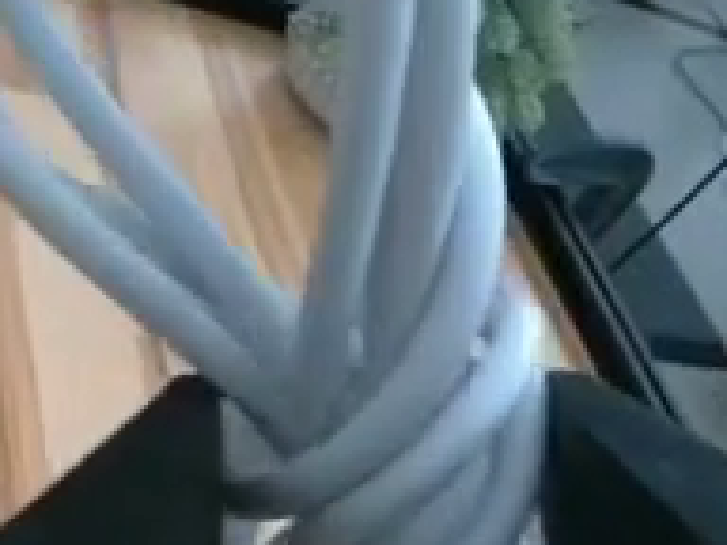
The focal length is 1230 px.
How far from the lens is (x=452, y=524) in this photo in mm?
104

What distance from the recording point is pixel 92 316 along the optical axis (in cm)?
45.7

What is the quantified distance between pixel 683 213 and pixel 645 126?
33.4 centimetres

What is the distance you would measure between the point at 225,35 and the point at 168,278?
0.56 meters

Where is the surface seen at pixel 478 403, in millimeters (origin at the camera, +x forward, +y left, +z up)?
(103, -9, -11)

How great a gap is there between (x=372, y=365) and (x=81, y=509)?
0.105 ft

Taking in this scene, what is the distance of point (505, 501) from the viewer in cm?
10.5

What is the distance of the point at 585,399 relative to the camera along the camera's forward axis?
10.1cm

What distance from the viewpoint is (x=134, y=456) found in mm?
86

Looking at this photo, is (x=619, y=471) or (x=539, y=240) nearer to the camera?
(x=619, y=471)

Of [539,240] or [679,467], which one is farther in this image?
[539,240]

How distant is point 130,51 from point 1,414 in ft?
0.78

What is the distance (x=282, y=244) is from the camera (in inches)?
21.61

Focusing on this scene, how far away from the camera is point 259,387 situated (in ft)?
0.34

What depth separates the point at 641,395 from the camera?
0.59m

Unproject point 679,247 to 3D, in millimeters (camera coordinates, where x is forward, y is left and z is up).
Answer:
(2808, -703, 59)

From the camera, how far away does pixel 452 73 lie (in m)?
0.09

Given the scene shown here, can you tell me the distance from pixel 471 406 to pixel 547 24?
50.2cm

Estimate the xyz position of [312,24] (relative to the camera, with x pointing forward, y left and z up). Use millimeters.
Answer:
(591, 25, 121)
